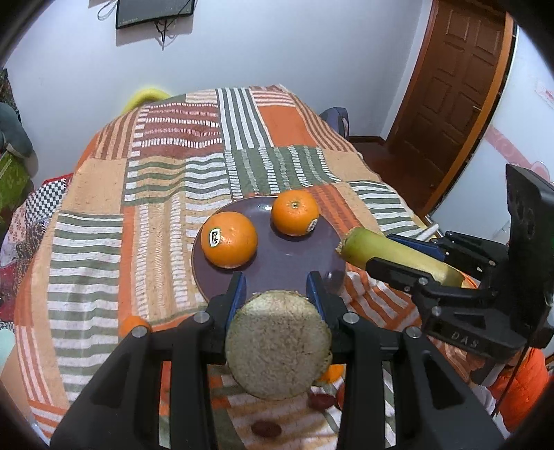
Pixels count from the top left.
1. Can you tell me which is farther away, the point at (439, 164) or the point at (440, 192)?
The point at (439, 164)
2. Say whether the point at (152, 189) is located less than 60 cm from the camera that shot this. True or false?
True
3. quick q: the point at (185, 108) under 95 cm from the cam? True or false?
True
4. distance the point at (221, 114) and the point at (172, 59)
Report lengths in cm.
80.1 cm
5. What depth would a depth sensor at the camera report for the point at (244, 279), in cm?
11.5 cm
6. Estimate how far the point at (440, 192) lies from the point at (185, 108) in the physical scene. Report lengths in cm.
136.4 cm
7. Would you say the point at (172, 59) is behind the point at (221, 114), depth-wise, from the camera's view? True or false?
True
